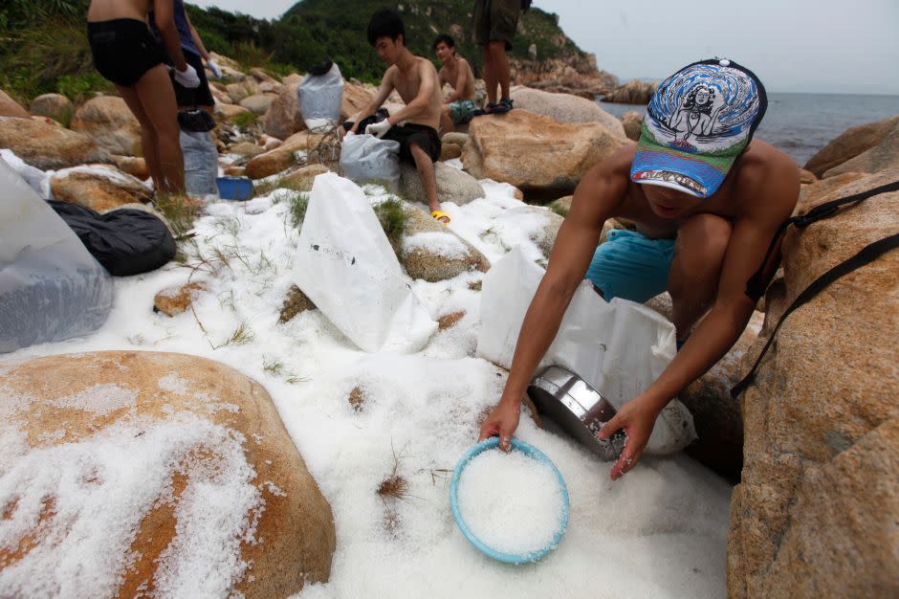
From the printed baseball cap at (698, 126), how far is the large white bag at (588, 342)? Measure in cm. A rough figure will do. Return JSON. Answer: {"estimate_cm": 50}
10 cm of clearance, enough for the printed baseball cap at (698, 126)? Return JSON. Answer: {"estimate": false}
